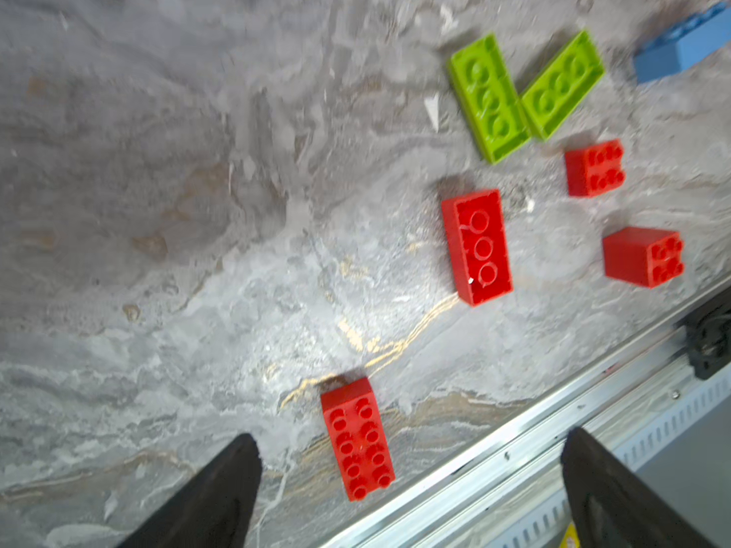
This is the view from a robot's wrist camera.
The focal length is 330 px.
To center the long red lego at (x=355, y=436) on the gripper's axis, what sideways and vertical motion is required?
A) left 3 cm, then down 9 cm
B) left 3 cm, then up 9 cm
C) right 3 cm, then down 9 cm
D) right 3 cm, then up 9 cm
A
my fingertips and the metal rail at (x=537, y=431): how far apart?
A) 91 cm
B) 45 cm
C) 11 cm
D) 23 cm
D
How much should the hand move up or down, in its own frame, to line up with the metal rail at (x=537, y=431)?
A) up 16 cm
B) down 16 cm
B
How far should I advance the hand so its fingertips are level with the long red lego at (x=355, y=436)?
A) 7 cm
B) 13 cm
A
